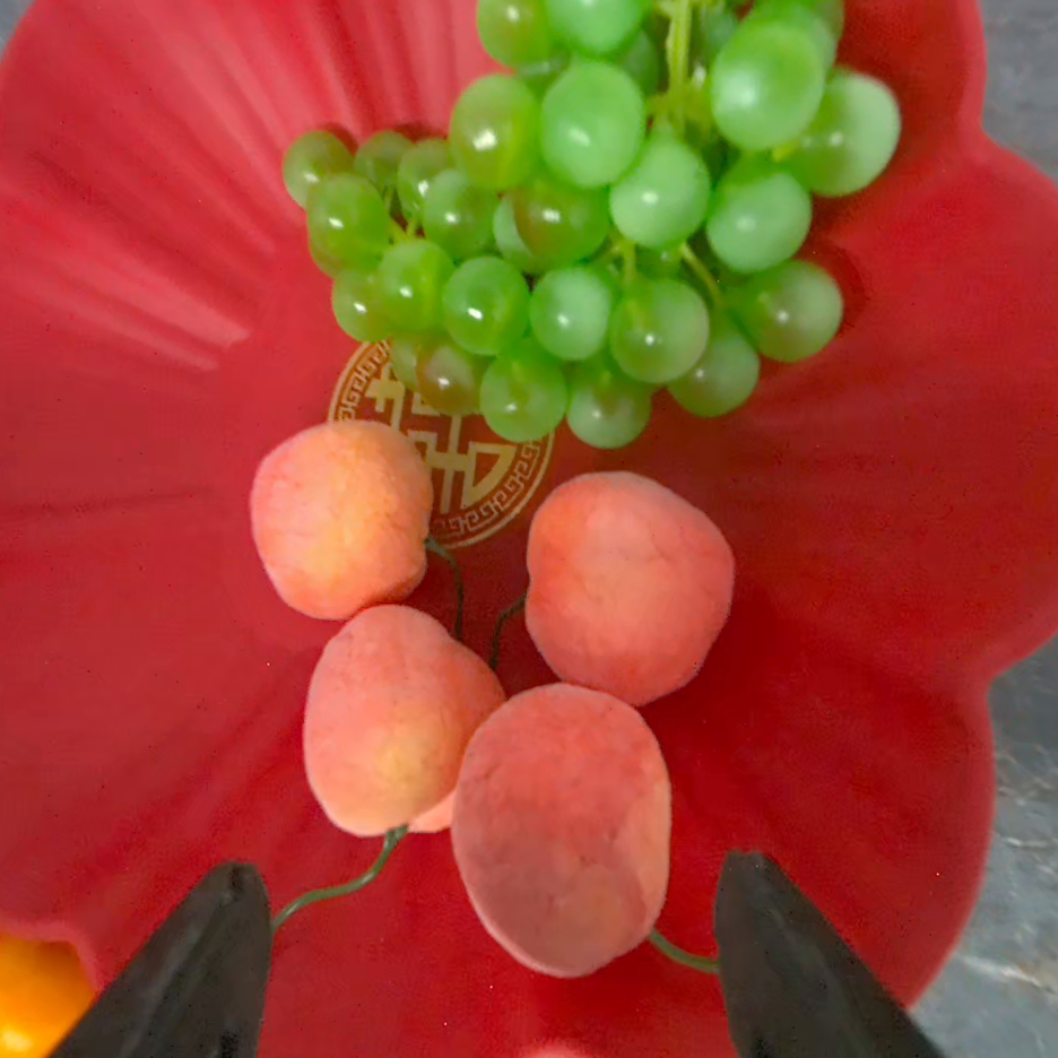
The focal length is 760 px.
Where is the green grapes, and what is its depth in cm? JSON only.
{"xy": [609, 174], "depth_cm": 13.2}
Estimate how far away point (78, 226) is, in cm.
19.4
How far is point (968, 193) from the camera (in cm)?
13.4
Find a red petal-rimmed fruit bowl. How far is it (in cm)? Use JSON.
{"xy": [84, 491], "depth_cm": 19.0}
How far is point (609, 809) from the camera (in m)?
0.116
